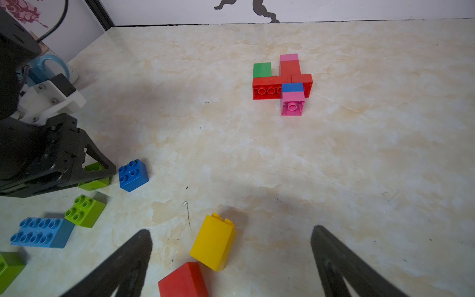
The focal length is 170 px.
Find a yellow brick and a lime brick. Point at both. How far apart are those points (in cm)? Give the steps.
Yellow brick: at (213, 242), depth ≈ 16.8 cm
Lime brick: at (84, 212), depth ≈ 22.3 cm
Offset in the image plane ≈ 17.9 cm
Depth offset = 22.3 − 16.8 = 5.5 cm
Straight-line distance = √(offset in the image plane² + depth offset²) = √(17.9² + 5.5²) = 18.7 cm
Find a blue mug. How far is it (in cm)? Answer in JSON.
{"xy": [40, 73], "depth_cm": 35.3}
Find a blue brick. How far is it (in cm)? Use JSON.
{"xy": [40, 232], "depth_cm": 22.0}
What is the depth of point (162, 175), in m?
0.255
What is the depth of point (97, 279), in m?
0.062
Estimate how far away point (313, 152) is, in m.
0.235
